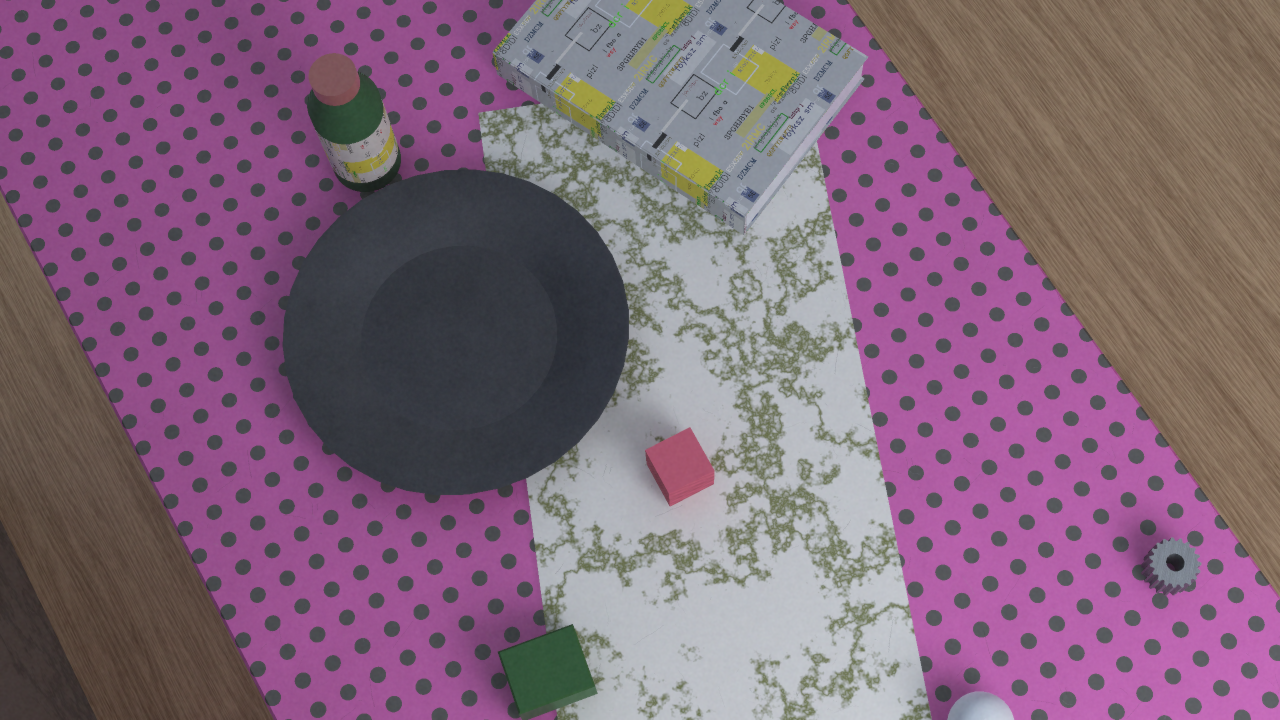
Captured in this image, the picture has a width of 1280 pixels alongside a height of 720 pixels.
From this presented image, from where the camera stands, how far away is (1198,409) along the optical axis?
1906mm

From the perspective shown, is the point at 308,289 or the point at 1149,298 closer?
the point at 308,289

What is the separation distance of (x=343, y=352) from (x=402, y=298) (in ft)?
0.176

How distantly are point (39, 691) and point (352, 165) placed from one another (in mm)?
731

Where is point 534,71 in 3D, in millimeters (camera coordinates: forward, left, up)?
(1240, 71, 195)

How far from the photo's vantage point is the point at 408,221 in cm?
122.8

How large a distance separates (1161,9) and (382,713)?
4.391ft

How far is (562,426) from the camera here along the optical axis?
117.3 centimetres

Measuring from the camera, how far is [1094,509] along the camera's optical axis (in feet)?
3.809

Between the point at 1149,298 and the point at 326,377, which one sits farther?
the point at 1149,298

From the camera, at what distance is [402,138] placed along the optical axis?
4.147 feet

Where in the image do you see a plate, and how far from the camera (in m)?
(456,332), 1.209 m

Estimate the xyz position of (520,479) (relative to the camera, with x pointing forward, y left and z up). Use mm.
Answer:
(1157, 75, -75)

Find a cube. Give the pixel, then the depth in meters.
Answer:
(680, 466), 1.145 meters

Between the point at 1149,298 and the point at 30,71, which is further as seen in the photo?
the point at 1149,298

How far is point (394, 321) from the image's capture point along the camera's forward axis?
3.981 ft

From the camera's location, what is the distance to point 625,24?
4.101 ft

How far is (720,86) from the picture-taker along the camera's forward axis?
123.2 centimetres

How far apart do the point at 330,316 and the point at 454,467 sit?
135mm
